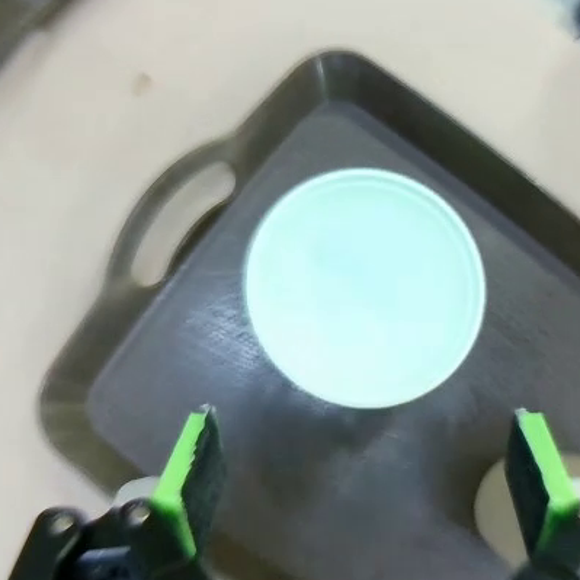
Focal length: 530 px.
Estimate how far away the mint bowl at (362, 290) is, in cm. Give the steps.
Real size: about 11.4 cm
Opposite edges: (243, 288), (484, 288)
Size in pixels = 484 - 243 = 241 px
Depth = focal length * real size / size in pixels = 530 * 11.4 / 241 = 25.1 cm
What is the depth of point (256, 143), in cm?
28.9
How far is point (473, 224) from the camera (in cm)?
31.3
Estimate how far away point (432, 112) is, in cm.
29.7
